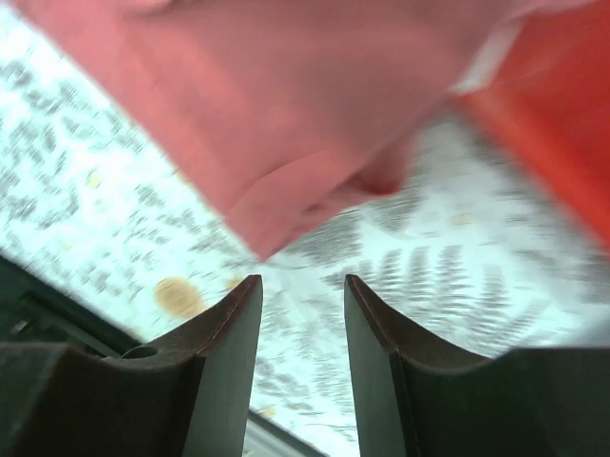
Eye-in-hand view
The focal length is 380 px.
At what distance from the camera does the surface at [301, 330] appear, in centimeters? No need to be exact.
About 29 centimeters

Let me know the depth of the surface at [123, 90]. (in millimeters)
About 218 millimeters

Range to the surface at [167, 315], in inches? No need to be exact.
About 12 inches

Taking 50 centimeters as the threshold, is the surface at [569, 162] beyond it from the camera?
No

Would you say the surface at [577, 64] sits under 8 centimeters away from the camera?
No

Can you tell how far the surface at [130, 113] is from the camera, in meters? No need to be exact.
About 0.23 meters

